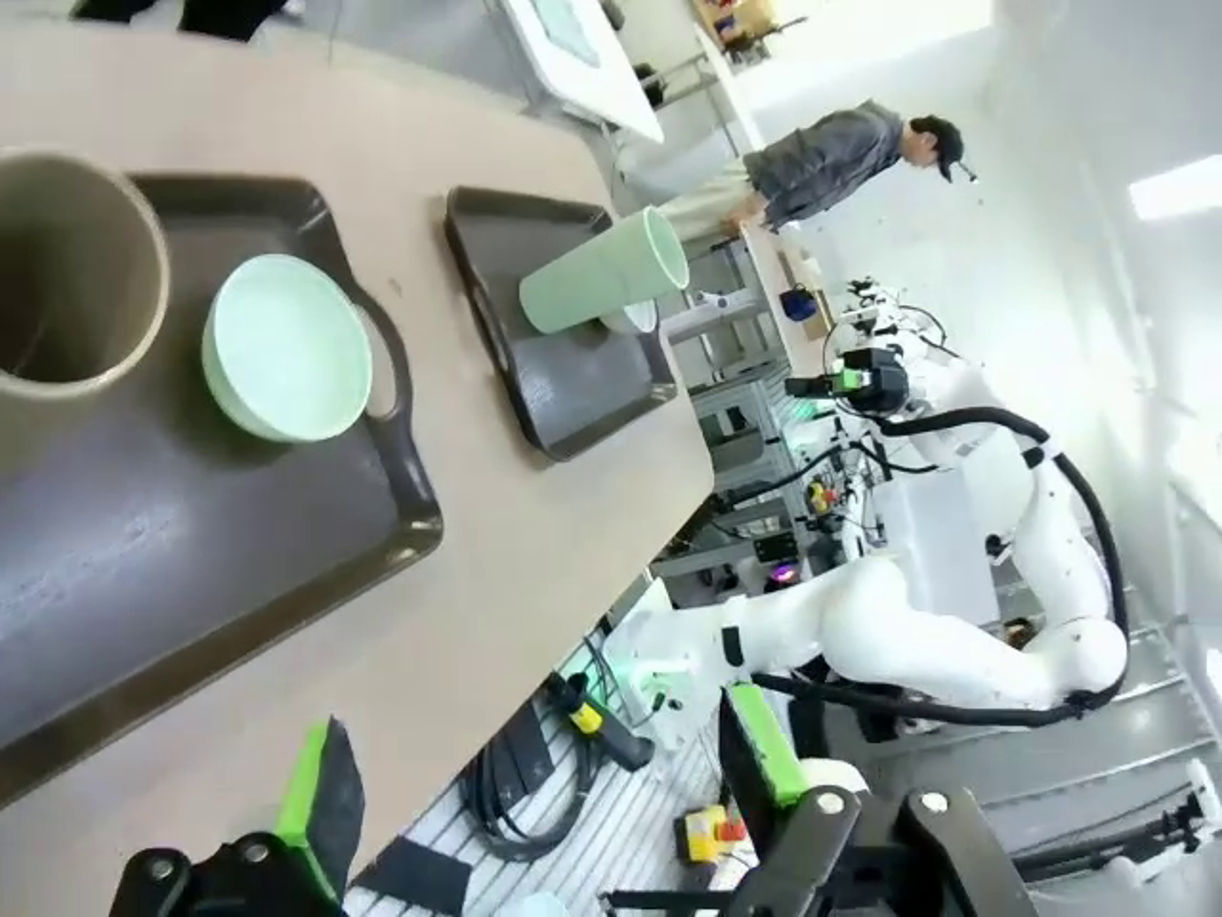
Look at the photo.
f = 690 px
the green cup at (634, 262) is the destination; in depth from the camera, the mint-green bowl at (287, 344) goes farther
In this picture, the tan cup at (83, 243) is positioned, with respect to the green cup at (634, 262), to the left.
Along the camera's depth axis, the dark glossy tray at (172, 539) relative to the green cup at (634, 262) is closer.
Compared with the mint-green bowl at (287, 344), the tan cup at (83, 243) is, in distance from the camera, closer.
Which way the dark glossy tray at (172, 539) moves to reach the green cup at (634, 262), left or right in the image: right.
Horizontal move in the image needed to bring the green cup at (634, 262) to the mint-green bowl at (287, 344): left.
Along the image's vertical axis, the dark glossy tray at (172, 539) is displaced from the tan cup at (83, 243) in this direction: down.
